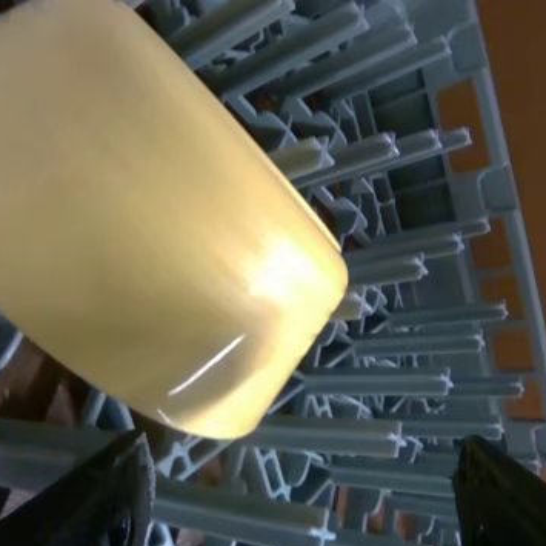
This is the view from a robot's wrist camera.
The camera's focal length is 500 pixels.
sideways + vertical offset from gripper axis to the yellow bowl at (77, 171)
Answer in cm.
3.7cm to the left, 5.2cm up
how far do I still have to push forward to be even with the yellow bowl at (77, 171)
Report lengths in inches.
0.4in
